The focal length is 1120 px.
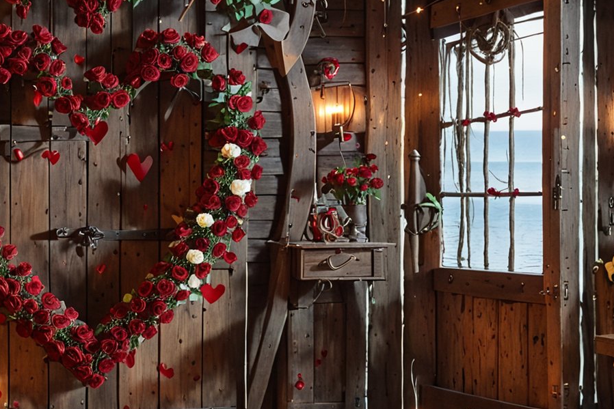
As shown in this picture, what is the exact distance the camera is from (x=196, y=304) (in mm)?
5699

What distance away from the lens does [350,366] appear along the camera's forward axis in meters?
5.89

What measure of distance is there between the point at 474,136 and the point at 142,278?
1890mm

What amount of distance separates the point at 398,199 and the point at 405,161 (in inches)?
9.0

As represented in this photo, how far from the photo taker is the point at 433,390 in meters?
6.04

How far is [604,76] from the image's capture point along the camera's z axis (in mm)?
5866

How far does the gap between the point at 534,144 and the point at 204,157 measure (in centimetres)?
166

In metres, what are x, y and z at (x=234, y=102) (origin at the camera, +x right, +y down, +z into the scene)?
(-0.36, -0.51, 5.54)

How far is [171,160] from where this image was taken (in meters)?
5.70

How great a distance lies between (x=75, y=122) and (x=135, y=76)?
37 cm

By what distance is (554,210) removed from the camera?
5.57m

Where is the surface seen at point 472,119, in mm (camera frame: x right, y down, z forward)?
(857, -441, 5959)

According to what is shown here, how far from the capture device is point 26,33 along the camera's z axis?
5321 mm

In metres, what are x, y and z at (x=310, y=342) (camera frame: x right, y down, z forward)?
(0.01, 0.72, 5.85)

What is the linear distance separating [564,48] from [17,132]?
2.70 meters

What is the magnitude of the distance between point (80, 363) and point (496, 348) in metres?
2.12

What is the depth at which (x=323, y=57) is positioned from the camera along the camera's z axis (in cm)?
593

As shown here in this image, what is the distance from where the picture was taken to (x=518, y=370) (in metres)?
5.70
